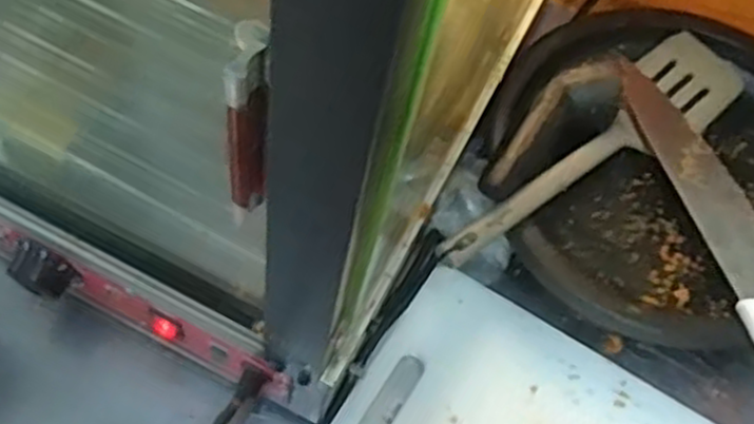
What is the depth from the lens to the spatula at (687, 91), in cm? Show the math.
Edges: (460, 266), (702, 42)
Physical span across the line of sight ≈ 25.7 cm
Span in the image = √((702 − 460)² + (266 − 42)²) = 330 px
Focal length ≈ 810 px
Depth = focal length × physical span / span in the image = 810 × 25.7 / 330 = 63.1 cm
